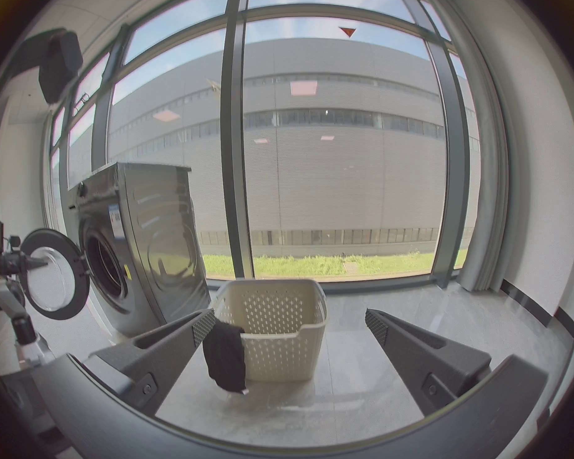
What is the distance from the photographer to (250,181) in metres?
0.900

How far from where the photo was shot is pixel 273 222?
0.967 meters

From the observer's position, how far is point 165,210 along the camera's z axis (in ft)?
1.814

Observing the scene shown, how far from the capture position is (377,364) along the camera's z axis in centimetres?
50.7

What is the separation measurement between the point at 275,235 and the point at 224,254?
0.399 m

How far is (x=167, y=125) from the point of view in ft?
2.740

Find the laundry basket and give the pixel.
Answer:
(280, 326)

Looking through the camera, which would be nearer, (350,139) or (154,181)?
(154,181)

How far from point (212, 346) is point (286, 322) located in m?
0.381

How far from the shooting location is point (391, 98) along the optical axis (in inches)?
27.70

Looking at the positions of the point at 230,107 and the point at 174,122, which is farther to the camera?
the point at 174,122

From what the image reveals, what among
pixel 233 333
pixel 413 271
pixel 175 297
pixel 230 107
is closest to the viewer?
pixel 233 333

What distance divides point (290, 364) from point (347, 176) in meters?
0.920

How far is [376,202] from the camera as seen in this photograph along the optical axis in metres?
0.894

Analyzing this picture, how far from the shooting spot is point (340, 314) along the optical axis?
2.775ft

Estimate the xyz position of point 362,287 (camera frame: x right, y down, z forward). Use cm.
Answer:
(51.9, 40.2, 101.5)

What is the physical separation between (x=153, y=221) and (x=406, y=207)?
4.348ft

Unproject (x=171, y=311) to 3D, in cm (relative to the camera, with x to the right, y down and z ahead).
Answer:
(-48.1, 34.4, 53.7)
